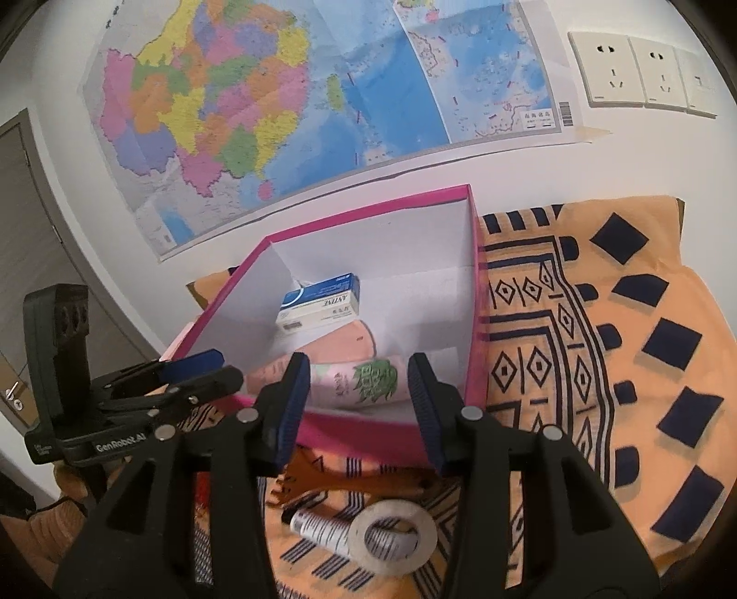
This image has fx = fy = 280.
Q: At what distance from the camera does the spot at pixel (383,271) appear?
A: 373 mm
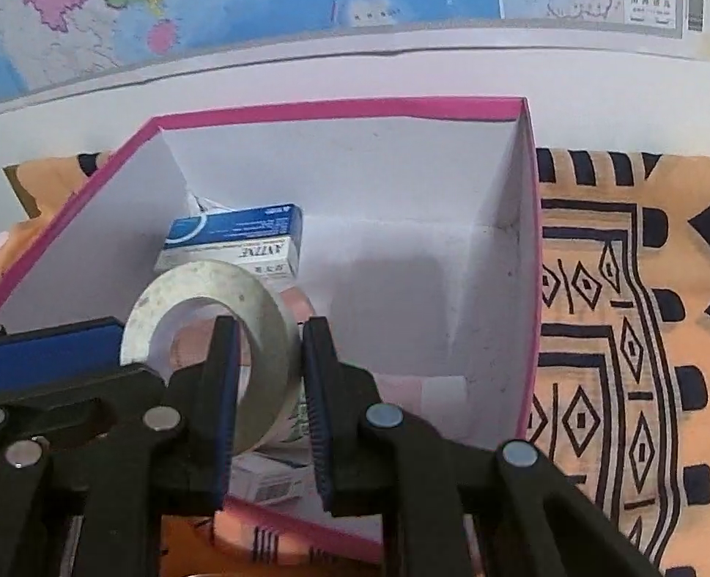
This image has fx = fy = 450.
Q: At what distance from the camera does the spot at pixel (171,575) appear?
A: 186 mm
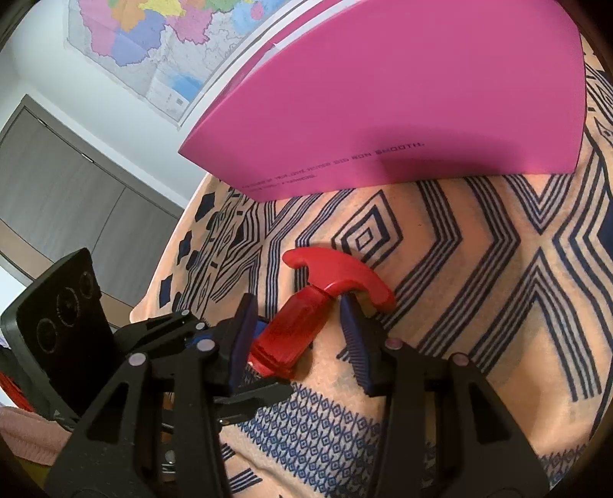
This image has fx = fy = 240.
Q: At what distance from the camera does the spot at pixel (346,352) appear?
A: 111 mm
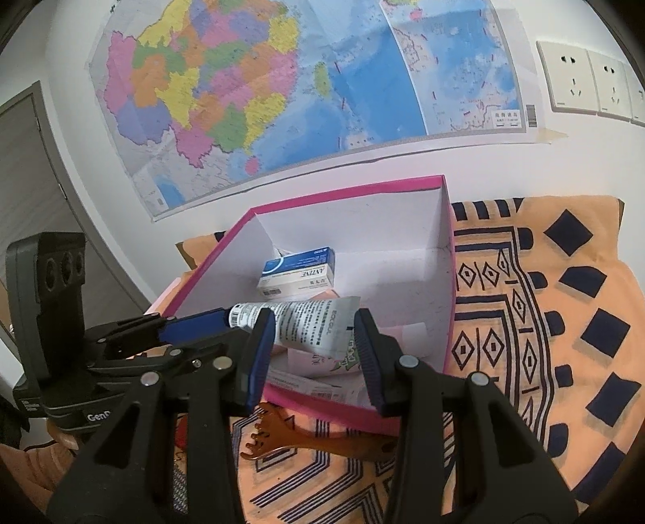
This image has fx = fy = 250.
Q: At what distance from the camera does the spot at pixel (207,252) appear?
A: 564 mm
